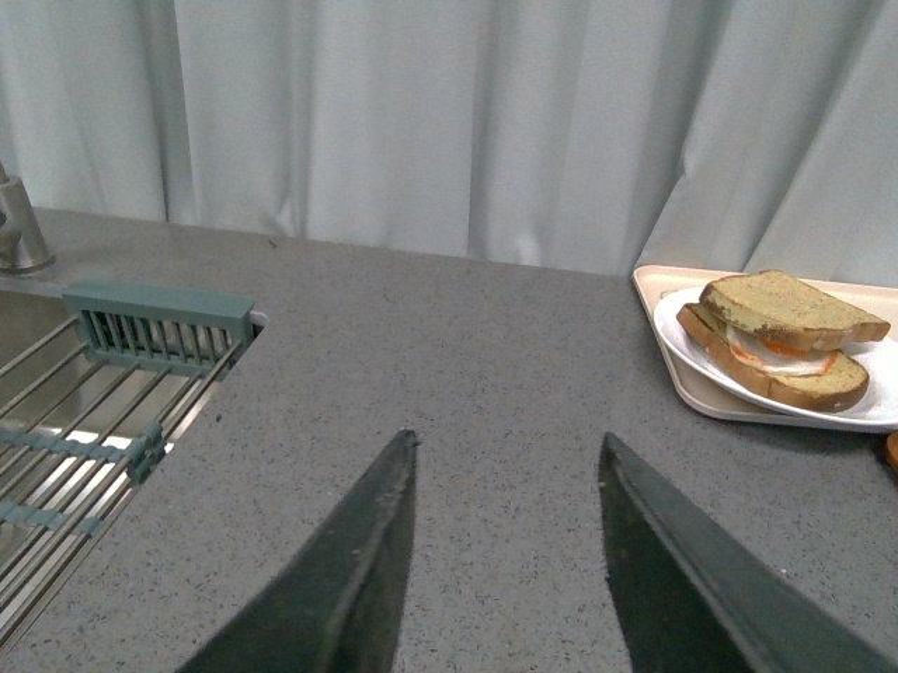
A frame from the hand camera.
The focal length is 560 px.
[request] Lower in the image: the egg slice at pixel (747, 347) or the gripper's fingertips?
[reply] In the image, the gripper's fingertips appear lower than the egg slice at pixel (747, 347).
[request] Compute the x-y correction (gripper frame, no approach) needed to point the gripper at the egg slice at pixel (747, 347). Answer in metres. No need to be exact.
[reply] Shift 0.24 m to the right and 0.17 m down.
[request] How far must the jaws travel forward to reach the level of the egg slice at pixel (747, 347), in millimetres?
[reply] Still 326 mm.
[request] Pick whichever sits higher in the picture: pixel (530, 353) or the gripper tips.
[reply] In the picture, pixel (530, 353) appears higher than the gripper tips.
